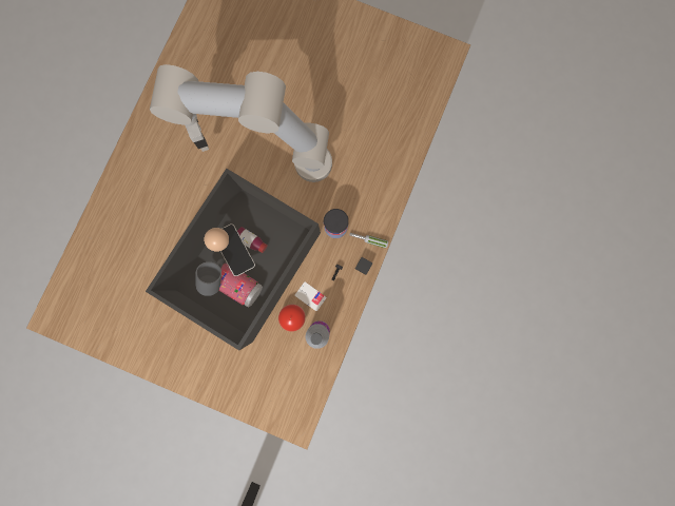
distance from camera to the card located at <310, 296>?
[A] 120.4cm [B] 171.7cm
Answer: [A] 120.4cm
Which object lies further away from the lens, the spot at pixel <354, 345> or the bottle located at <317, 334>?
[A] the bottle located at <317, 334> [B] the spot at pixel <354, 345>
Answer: [B] the spot at pixel <354, 345>
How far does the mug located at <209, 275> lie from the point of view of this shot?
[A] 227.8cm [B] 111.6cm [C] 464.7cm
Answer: [B] 111.6cm
